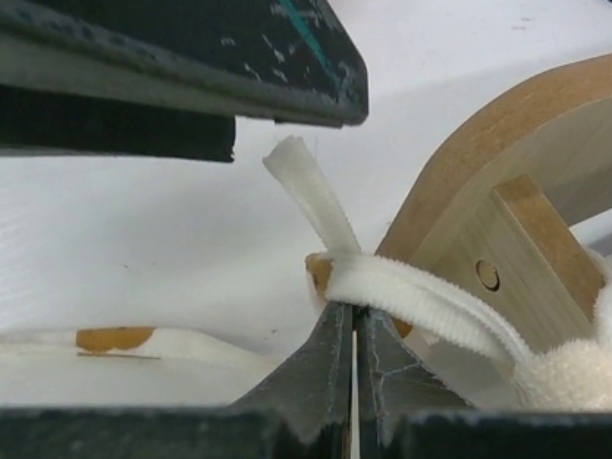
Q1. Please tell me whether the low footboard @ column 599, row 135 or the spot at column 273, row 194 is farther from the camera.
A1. the spot at column 273, row 194

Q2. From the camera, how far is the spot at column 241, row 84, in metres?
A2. 0.086 metres

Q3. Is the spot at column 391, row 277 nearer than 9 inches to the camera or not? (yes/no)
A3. yes

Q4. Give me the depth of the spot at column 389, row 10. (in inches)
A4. 14.5 inches

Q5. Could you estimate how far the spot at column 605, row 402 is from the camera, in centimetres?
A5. 10.4 centimetres

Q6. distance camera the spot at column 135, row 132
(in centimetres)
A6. 13.3 centimetres

